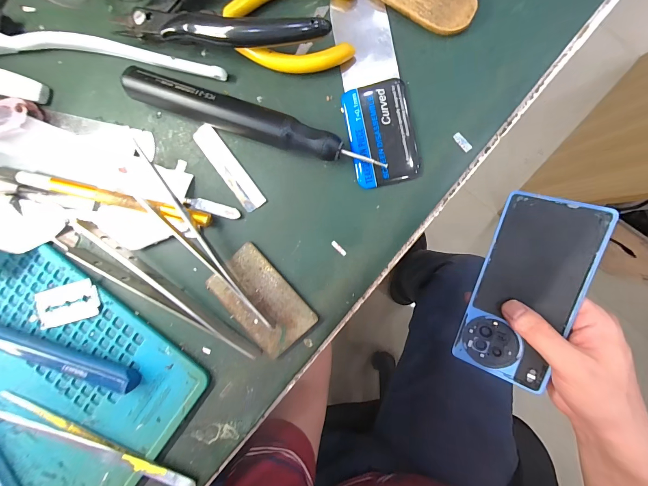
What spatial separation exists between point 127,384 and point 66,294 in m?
0.067

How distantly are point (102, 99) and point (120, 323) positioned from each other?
5.35 inches

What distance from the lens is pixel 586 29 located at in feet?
0.489

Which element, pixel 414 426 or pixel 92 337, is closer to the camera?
pixel 92 337

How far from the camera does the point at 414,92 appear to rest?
6.14 inches

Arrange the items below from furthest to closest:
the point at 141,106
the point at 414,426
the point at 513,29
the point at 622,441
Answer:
the point at 414,426
the point at 622,441
the point at 141,106
the point at 513,29

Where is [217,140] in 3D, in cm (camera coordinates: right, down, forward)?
(-6.2, -6.0, 16.8)

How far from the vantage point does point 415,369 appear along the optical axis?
42.7 cm

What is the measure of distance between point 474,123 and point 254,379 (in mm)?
189

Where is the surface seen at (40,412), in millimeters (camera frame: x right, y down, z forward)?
(-180, 107, 183)

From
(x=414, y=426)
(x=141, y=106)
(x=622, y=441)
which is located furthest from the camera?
(x=414, y=426)

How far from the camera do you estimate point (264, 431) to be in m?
0.279

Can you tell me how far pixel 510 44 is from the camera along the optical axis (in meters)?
0.148

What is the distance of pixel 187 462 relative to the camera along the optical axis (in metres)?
0.176

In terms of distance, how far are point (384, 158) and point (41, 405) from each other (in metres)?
0.261

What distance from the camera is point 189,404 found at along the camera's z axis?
0.564 feet

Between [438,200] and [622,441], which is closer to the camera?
[438,200]

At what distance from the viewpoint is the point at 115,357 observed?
0.578ft

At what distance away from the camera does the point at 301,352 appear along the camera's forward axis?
0.167 m

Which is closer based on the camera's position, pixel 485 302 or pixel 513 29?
pixel 513 29

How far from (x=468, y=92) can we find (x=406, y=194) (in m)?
0.061

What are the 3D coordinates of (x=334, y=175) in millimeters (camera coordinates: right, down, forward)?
(6, -38, 163)

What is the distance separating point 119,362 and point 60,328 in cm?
4.4
